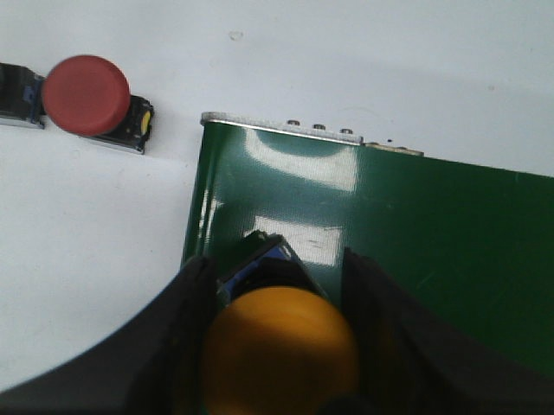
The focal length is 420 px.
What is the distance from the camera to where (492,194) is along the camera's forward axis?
219 mm

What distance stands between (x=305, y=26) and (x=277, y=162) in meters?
0.13

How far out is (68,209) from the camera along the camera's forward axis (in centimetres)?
26.1

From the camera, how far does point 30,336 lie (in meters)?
0.25

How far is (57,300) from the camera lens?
256 mm

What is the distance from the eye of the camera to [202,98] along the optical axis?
0.28 metres

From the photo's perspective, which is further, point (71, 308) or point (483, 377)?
point (71, 308)

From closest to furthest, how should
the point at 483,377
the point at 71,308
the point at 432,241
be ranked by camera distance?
1. the point at 483,377
2. the point at 432,241
3. the point at 71,308

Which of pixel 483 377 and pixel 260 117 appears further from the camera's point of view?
pixel 260 117

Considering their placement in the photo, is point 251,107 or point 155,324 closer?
point 155,324

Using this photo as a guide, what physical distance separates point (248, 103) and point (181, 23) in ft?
0.22

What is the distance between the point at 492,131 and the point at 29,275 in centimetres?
31.3

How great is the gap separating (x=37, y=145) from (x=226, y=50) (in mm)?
131

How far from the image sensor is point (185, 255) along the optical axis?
0.669ft

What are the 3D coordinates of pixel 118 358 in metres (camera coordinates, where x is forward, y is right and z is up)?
(0.071, -0.026, -0.028)

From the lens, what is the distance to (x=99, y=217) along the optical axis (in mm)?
262

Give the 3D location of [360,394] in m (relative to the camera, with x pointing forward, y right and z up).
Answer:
(0.105, 0.020, -0.051)

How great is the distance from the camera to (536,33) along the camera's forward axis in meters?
0.31

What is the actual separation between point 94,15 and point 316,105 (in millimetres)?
153

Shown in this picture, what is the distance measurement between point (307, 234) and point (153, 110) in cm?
13.4

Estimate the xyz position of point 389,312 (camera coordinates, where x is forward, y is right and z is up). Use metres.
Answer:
(0.091, 0.024, -0.026)

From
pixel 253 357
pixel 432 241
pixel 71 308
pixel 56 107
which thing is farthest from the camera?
pixel 71 308

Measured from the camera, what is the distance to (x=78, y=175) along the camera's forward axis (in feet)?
0.86
